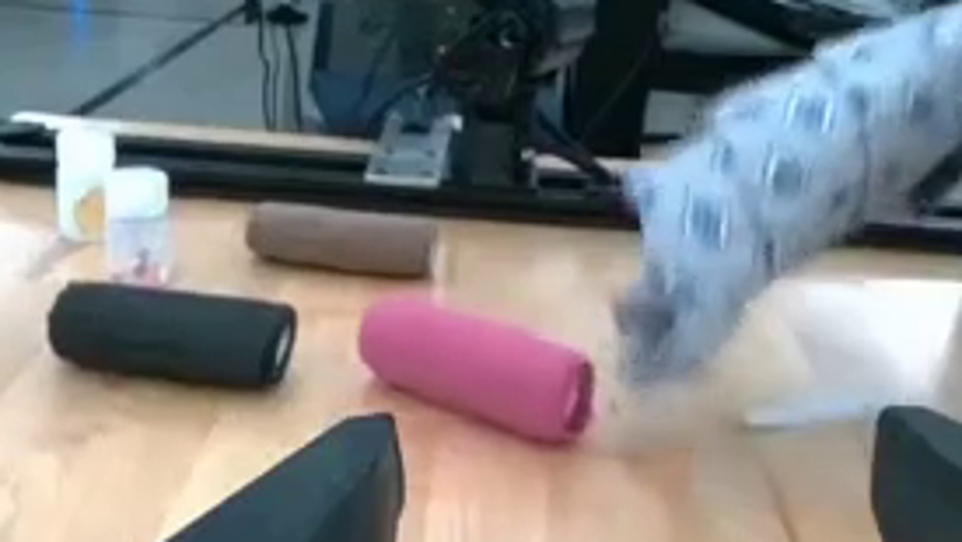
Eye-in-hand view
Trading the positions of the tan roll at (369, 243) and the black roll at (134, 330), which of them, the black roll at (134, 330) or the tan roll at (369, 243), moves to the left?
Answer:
the tan roll
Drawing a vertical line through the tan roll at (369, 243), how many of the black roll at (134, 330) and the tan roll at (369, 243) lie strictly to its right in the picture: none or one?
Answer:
none
